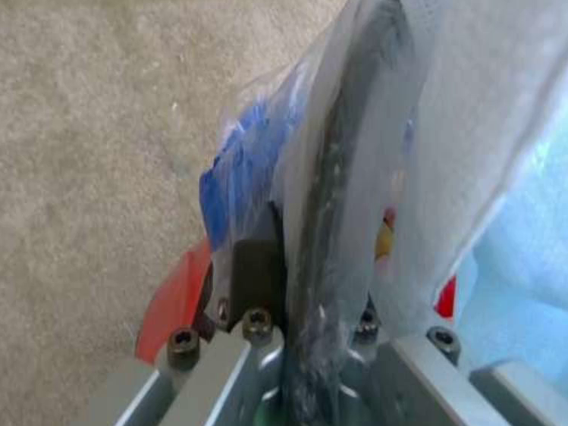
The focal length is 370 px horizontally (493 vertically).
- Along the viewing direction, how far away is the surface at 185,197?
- About 456 millimeters from the camera.
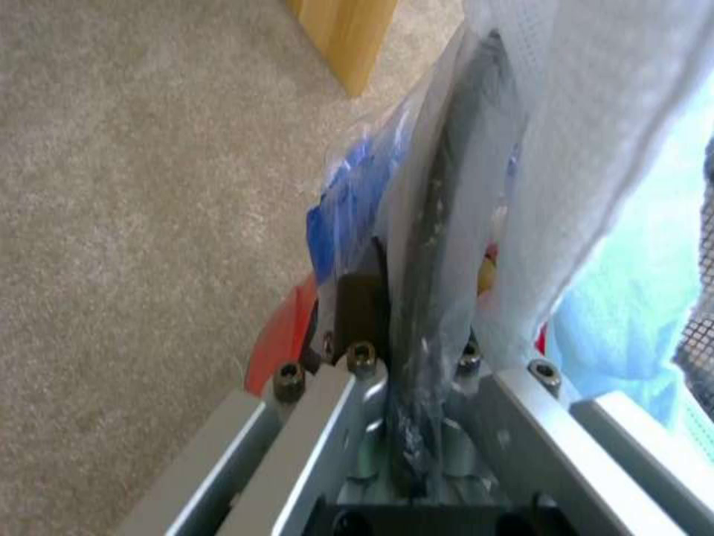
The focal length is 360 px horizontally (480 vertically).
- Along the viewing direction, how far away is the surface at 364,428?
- About 90 millimeters from the camera.
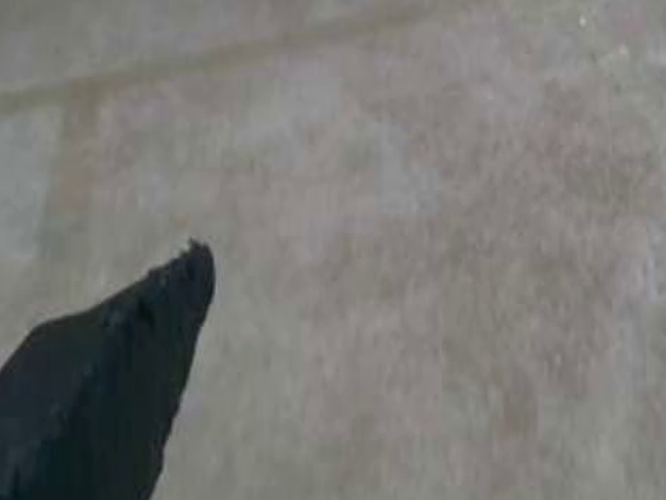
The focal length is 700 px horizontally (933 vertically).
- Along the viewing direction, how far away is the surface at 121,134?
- About 768 millimeters from the camera.
